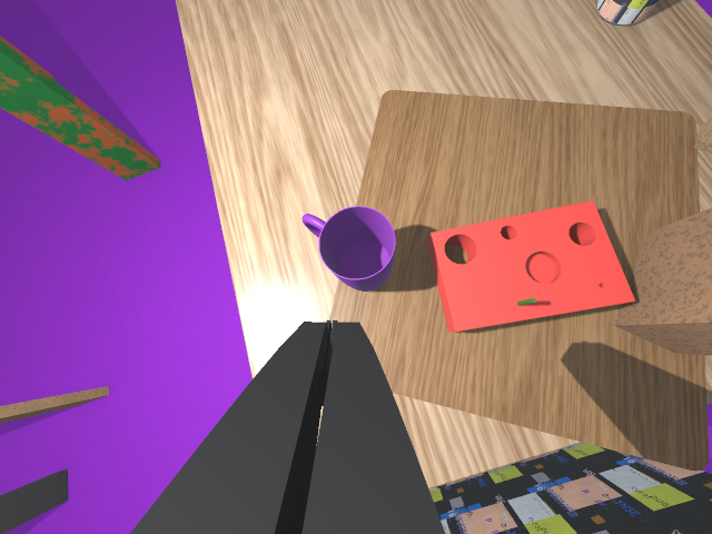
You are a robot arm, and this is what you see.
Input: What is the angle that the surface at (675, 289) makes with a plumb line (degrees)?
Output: ~0 degrees.
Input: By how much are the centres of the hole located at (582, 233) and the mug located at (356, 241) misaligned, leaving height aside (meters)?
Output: ~0.231 m.
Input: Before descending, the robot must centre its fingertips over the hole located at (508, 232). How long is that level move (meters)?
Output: ~0.184 m.
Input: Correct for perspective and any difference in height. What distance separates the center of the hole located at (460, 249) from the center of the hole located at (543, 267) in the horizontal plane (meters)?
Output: ~0.084 m.
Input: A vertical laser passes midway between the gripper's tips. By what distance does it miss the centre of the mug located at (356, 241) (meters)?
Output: ~0.085 m.
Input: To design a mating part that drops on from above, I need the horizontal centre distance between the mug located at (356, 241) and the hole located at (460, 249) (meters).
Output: ~0.107 m.
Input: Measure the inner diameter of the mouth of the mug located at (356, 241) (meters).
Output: ~0.070 m.
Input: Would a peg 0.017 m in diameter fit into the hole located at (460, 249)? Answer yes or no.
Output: Yes.
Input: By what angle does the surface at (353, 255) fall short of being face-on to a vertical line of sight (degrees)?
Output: ~0 degrees.
